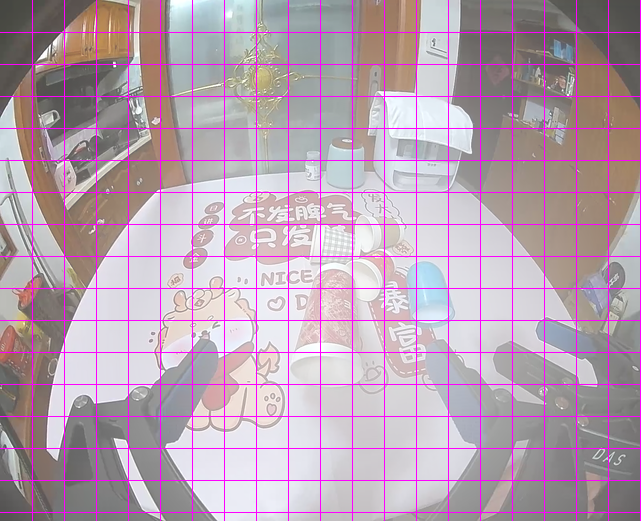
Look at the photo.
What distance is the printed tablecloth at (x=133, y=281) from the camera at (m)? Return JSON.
{"result_m": 0.427}

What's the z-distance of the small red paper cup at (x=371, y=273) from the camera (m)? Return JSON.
{"result_m": 0.375}

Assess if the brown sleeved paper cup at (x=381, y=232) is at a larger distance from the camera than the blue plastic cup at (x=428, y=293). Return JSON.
{"result": true}

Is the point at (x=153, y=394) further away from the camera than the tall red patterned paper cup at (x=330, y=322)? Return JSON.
{"result": false}

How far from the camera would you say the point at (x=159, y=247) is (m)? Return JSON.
{"result_m": 0.507}

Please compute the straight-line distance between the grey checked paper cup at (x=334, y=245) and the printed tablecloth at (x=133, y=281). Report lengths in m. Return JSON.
{"result_m": 0.439}

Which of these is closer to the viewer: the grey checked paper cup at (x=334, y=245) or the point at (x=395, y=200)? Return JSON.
{"result": "grey checked paper cup at (x=334, y=245)"}

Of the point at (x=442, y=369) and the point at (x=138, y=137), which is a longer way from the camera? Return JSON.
{"result": "point at (x=138, y=137)"}

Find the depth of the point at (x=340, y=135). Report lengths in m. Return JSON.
{"result_m": 0.765}

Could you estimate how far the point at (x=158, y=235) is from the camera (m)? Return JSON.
{"result_m": 0.541}

